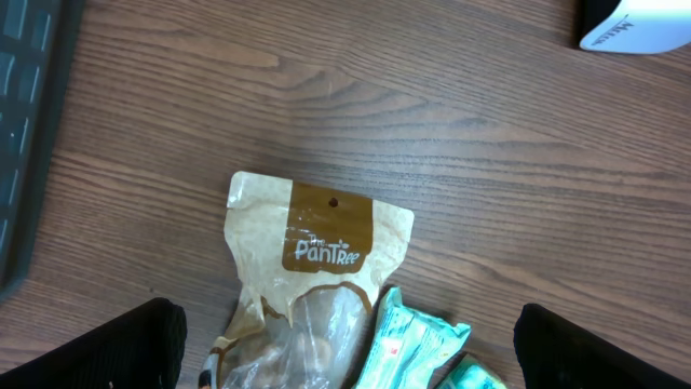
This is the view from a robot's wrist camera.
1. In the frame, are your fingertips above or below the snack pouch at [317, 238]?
below
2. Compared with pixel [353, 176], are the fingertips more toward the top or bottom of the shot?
bottom
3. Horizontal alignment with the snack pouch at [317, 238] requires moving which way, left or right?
left
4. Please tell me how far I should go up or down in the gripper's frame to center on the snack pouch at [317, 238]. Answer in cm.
down by 6.6 cm
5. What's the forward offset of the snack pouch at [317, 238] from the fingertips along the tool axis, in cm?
14.2 cm
